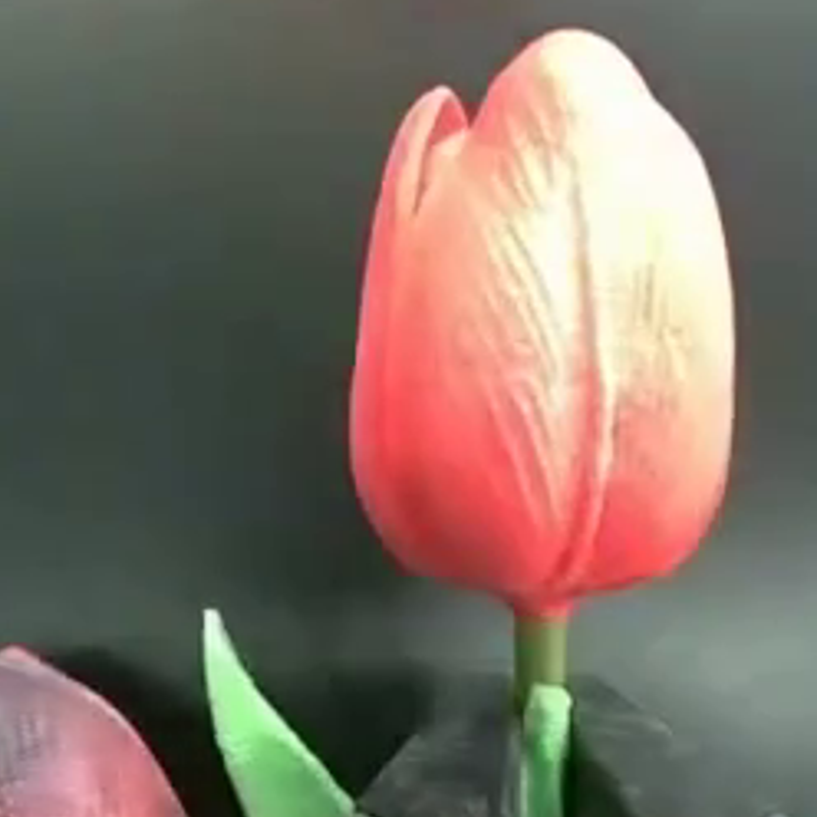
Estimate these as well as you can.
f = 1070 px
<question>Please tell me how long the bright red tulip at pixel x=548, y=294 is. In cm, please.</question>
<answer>The longest measurement of the bright red tulip at pixel x=548, y=294 is around 5.0cm.</answer>
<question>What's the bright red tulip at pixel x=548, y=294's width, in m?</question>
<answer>The bright red tulip at pixel x=548, y=294 measures 0.032m across.</answer>
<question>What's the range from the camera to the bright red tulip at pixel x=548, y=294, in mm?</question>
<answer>Seen from the camera, the bright red tulip at pixel x=548, y=294 lies at a depth of 87mm.</answer>
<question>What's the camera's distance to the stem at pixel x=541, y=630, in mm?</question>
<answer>The camera sees the stem at pixel x=541, y=630 at a depth of 99mm.</answer>
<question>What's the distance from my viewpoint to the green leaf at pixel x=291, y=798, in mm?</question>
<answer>From the viewpoint of this photo, the green leaf at pixel x=291, y=798 is 118mm away.</answer>
